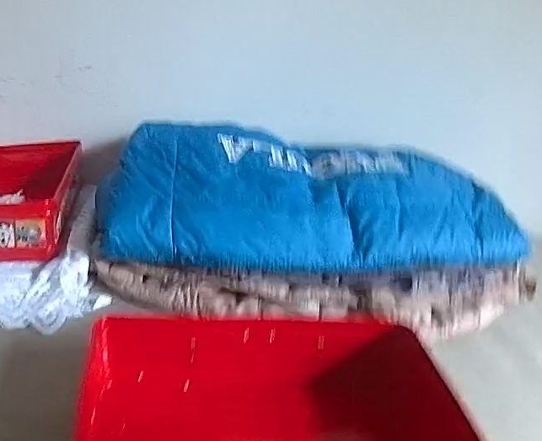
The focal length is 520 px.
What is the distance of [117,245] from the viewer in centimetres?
47.9

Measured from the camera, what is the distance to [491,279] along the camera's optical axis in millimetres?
575

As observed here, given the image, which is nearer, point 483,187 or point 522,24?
point 483,187

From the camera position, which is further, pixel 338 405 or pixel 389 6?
pixel 389 6

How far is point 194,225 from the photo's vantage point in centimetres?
49.3

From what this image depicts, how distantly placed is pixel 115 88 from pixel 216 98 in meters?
0.142

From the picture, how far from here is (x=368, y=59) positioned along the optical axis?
74.8 cm

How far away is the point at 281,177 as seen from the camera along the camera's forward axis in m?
0.553

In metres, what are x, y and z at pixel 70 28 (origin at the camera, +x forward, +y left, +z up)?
(0.656, 0.265, 0.283)

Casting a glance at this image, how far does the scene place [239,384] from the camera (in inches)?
16.07

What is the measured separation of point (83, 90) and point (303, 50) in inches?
12.35

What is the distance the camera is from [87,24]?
2.161 ft

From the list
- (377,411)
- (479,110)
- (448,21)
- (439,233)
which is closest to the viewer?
(377,411)

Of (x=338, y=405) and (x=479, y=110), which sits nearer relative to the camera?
(x=338, y=405)

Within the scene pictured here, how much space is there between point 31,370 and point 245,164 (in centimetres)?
31.1

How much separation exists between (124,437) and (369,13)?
65.6 centimetres

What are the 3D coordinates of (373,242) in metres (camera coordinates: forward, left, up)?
(0.518, -0.103, -0.019)

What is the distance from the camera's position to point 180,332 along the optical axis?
0.378 metres

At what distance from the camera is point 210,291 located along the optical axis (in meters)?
0.503

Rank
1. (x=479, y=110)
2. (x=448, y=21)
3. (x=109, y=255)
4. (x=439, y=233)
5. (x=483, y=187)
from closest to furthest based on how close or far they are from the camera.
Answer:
(x=109, y=255) < (x=439, y=233) < (x=483, y=187) < (x=448, y=21) < (x=479, y=110)

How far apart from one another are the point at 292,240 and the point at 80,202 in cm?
31.8

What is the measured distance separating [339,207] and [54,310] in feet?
0.987

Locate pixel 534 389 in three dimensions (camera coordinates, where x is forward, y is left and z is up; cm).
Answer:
(46.0, -27.3, -15.4)
